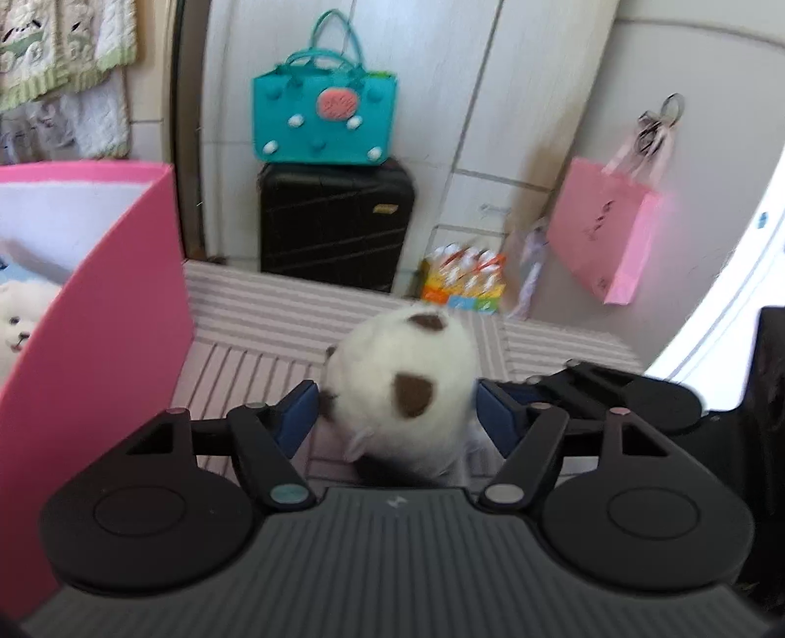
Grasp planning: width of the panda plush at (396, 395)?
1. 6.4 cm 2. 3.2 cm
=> 1
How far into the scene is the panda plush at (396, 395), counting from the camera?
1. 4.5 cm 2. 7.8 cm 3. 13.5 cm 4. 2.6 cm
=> 3
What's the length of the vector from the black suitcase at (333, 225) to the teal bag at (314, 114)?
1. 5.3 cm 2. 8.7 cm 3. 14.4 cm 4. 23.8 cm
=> 4
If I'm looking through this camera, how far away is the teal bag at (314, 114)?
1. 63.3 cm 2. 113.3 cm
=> 1
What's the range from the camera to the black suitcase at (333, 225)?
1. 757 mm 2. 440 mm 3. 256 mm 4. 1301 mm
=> 1
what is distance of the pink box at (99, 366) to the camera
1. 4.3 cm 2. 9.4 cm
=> 2
